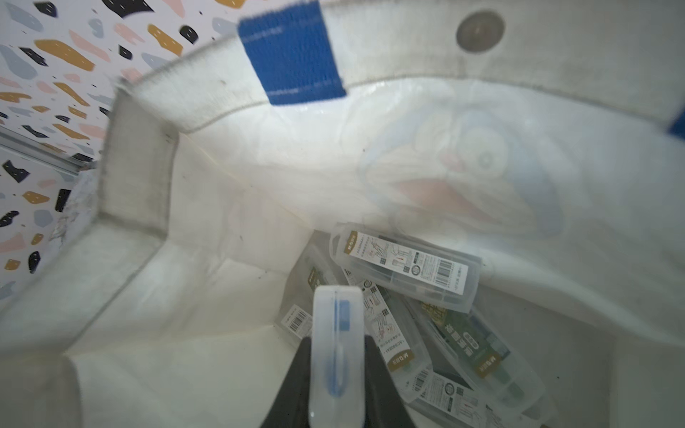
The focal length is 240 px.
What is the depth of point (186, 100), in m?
0.119
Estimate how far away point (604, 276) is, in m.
0.120
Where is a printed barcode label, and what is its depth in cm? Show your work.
Position in the image: (431, 269)
Edges: (346, 242), (465, 280)
Span in the image = √((465 − 346)² + (280 − 242)²) = 125 px
Real span ≈ 10.9 cm
Distance from the camera = focal length × real span / span in the image = 240 × 10.9 / 125 = 20.9 cm
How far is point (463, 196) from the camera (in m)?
0.154
